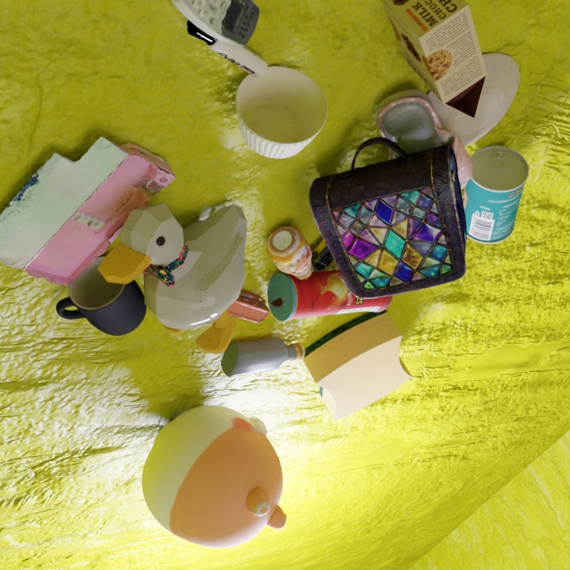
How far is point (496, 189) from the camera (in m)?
1.351
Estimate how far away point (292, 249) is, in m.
1.266
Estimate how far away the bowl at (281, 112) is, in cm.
102.2
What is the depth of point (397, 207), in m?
1.125
